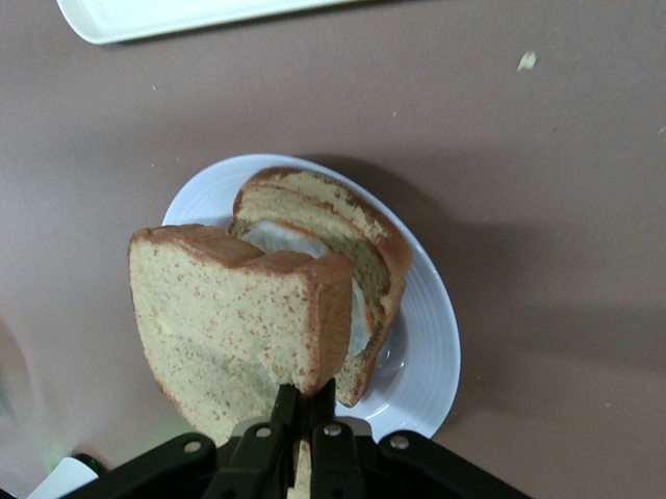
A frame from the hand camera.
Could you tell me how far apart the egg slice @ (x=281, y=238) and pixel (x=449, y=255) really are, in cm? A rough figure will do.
About 9 centimeters
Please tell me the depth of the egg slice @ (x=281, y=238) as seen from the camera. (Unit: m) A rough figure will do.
About 0.20 meters
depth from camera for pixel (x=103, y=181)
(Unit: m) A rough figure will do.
About 0.33 meters
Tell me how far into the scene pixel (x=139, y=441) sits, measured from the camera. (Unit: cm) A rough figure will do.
About 46 centimeters
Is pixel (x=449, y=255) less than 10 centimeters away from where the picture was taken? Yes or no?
No
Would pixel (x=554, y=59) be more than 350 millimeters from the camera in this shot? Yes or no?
No
